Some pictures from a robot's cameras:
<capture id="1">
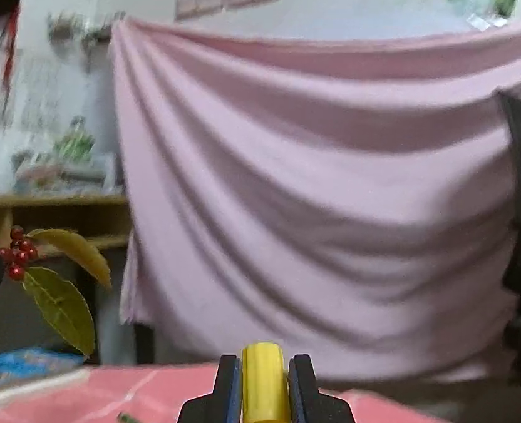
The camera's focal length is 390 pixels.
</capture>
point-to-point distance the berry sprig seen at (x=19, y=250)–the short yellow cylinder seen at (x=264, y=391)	12.4 centimetres
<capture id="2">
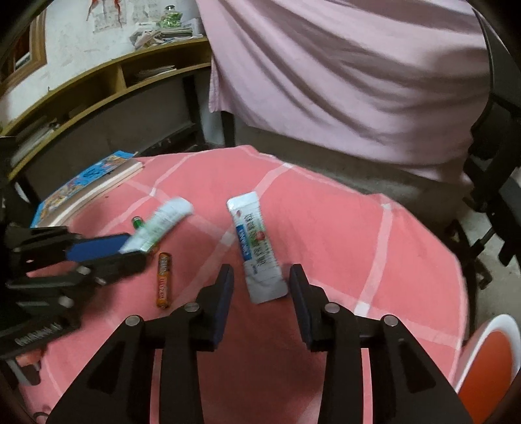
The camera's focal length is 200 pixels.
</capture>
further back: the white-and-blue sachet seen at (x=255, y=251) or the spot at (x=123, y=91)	the spot at (x=123, y=91)
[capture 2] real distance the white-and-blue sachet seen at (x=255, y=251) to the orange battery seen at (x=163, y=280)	6.8 centimetres
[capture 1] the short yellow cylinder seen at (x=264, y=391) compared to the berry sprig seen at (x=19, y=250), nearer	the short yellow cylinder
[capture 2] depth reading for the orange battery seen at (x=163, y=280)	12.3 centimetres
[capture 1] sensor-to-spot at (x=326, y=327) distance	101.1 centimetres
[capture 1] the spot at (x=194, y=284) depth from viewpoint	112.2 centimetres
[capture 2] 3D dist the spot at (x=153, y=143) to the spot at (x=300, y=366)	129.0 centimetres
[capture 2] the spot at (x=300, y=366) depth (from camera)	8.7 centimetres
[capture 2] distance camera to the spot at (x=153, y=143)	104.9 centimetres
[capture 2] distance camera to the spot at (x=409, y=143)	58.0 centimetres
